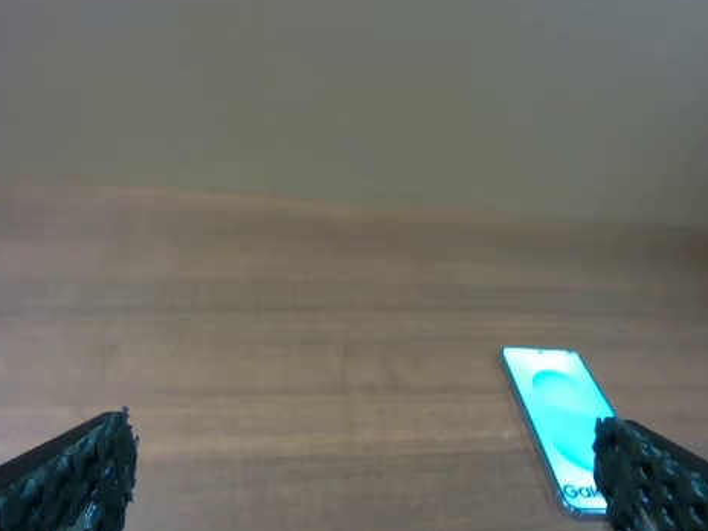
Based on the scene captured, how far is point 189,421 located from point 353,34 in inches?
16.95

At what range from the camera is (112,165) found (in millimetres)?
587

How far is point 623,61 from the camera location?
590 mm

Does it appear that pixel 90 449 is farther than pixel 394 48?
No

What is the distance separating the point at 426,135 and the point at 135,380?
17.13 inches

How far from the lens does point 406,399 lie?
353 millimetres

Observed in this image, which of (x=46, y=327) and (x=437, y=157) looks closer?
(x=46, y=327)

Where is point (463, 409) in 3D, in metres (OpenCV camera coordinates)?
(0.078, 0.103, 0.349)

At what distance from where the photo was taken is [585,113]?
620mm

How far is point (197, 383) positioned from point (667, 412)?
35.5cm

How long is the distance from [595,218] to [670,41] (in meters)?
0.242

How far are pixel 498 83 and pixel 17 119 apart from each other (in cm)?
54.4

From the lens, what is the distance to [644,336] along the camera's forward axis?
46.3cm

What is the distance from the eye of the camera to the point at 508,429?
0.339m

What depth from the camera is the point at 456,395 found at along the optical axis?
361 millimetres

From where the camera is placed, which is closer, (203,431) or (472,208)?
(203,431)

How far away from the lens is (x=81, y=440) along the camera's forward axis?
82 millimetres

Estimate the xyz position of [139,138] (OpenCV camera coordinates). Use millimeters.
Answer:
(-244, -146, 574)

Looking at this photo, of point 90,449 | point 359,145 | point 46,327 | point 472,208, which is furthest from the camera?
point 472,208

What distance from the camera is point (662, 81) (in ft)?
2.002

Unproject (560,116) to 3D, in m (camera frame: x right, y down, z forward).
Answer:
(0.264, -0.190, 0.619)

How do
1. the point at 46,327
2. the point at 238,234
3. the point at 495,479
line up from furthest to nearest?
the point at 238,234, the point at 46,327, the point at 495,479

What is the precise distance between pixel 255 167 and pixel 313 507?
431mm
